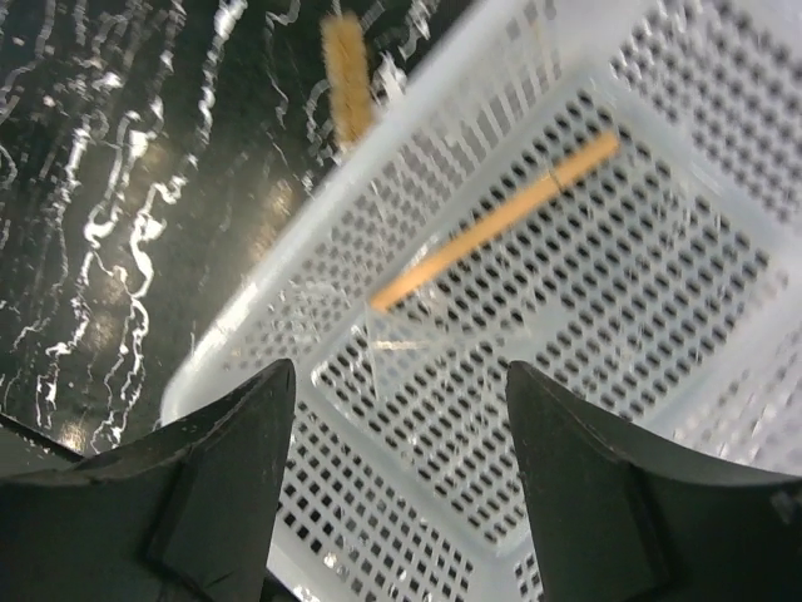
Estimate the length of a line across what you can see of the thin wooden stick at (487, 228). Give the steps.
Actual span ≈ 17.7 cm
Edge pixels: (375, 308), (615, 138)
Apparent span = sqrt((615 - 375)^2 + (308 - 138)^2) = 294 px
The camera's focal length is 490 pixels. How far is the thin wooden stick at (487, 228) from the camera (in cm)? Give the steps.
Depth = focal length * actual span / apparent span = 490 * 17.7 / 294 = 29.5 cm
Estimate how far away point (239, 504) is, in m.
0.098
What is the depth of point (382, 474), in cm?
33.6
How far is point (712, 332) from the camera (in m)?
0.299
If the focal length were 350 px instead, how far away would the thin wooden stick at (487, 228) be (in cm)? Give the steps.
Depth = focal length * actual span / apparent span = 350 * 17.7 / 294 = 21.1 cm
